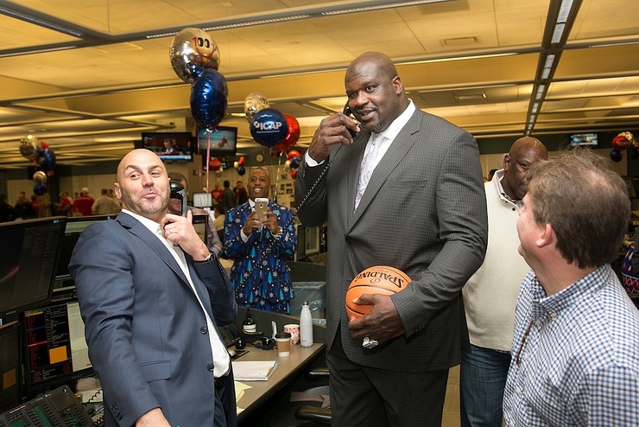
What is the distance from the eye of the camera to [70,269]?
81.7 inches

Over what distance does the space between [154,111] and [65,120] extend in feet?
9.57

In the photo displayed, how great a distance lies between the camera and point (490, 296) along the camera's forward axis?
292 centimetres

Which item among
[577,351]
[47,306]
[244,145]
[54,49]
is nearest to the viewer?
[577,351]

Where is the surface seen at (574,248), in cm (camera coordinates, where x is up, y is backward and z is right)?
(-8, -136, 56)

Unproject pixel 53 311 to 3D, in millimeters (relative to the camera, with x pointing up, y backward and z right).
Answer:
(-392, -2471, -1062)

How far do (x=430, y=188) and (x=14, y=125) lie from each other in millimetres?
14932

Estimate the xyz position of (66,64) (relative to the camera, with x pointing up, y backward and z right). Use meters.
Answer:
(2.38, -9.88, -4.05)

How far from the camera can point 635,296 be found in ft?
13.5

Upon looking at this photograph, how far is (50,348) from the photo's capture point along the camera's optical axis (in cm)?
243

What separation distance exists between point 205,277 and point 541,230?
1.30 meters

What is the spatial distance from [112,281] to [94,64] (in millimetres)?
8837

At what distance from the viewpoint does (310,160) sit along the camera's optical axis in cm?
234

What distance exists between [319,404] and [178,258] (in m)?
1.71

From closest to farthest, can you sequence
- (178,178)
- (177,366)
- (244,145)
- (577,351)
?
(577,351), (177,366), (178,178), (244,145)

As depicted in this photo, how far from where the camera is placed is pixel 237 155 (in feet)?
84.3

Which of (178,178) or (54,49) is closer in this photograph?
(178,178)

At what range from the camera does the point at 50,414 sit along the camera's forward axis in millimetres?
2203

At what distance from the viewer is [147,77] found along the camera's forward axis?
11031 mm

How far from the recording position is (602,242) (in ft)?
4.40

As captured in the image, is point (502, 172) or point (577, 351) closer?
point (577, 351)

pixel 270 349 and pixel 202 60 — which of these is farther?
pixel 202 60

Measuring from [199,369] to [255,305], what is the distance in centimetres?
252
